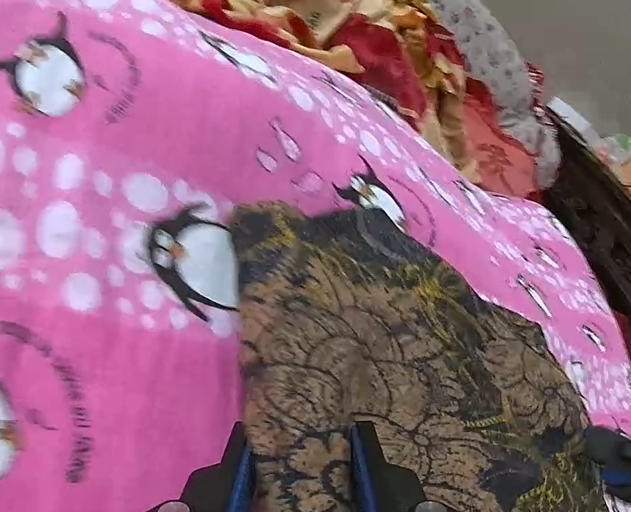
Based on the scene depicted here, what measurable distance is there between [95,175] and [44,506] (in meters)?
0.120

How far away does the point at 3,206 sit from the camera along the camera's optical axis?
4.70 inches

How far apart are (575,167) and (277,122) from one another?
141.1cm

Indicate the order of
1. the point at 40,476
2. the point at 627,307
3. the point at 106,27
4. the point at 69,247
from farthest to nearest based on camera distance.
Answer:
the point at 627,307 → the point at 106,27 → the point at 69,247 → the point at 40,476

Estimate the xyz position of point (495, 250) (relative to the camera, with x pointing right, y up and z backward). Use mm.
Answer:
(156, 9, -338)

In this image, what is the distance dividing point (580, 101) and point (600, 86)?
0.129 meters

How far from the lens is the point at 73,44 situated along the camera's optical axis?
15.2 centimetres

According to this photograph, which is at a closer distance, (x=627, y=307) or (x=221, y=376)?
(x=221, y=376)

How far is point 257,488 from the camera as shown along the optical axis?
0.095 metres

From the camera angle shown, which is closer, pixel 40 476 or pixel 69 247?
pixel 40 476

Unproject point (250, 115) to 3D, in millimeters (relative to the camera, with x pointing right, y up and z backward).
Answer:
(-32, 72, -201)

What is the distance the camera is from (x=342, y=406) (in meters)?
0.122

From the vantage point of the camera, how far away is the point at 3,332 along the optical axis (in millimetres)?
102

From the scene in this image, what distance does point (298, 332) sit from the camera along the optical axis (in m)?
0.138

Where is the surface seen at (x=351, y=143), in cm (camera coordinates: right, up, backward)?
(2.3, 7.1, -25.4)

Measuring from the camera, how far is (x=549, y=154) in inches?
43.99

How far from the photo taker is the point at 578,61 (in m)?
1.238

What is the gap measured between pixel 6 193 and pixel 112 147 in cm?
4.8

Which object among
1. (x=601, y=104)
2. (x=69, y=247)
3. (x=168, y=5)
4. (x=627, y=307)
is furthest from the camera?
(x=601, y=104)

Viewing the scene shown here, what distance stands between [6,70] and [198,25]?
13.2 centimetres

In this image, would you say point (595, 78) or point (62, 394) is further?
point (595, 78)

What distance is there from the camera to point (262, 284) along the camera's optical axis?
0.153 meters

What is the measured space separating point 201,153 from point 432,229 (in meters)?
0.151
